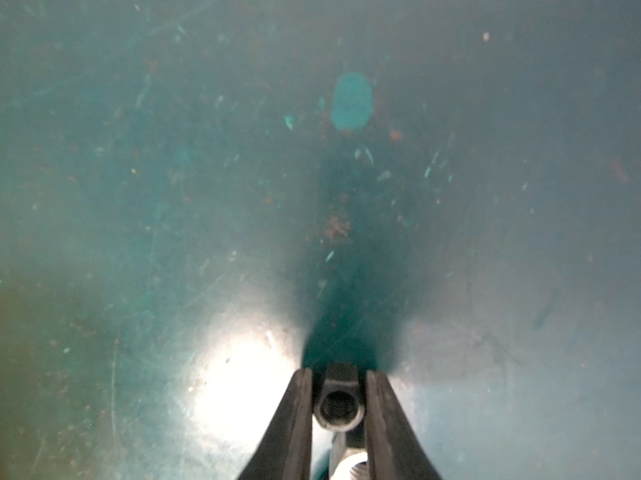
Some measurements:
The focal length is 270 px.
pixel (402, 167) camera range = 8.2 cm
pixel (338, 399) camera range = 8.9 cm
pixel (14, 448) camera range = 11.0 cm
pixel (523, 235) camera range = 8.3 cm
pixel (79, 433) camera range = 10.7 cm
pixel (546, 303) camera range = 8.7 cm
